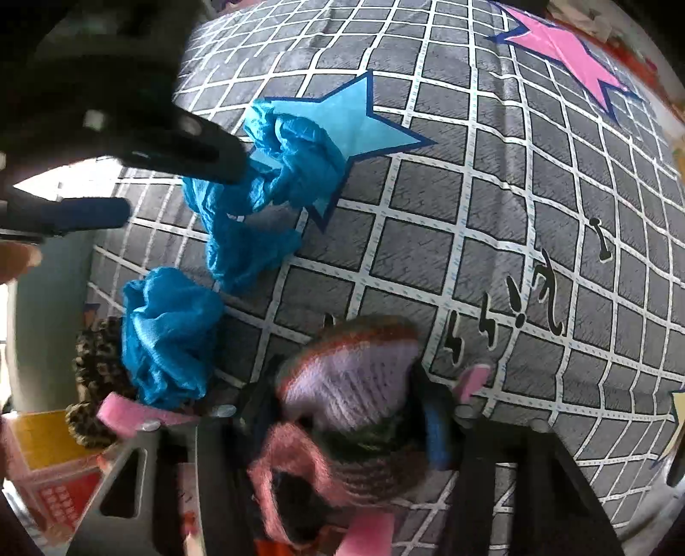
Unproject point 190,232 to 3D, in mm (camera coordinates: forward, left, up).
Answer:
(158, 108, 41)

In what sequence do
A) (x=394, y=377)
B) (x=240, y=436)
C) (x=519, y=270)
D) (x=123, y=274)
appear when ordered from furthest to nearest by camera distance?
(x=123, y=274) > (x=519, y=270) > (x=394, y=377) > (x=240, y=436)

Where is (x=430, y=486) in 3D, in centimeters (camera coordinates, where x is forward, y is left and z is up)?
(11.2, -4.8, -10.8)

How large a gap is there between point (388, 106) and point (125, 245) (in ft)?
0.793

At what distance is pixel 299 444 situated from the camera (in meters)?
0.099

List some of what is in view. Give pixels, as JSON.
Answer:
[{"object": "leopard-print scrunchie", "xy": [94, 367]}]

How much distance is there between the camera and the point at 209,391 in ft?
0.463

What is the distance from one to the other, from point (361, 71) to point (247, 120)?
10.5 centimetres

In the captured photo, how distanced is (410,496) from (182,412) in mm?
140

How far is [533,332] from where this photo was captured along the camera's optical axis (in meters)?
0.112

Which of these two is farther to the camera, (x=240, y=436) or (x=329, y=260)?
(x=329, y=260)

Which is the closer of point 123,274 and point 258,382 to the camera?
point 258,382

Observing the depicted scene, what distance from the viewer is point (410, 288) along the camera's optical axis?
0.128 metres

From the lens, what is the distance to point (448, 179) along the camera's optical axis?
13.0 cm

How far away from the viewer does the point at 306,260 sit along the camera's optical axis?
0.458ft

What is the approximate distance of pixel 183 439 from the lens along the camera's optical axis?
6.3 cm

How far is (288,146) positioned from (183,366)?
112 mm

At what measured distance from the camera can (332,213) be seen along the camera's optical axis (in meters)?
0.141
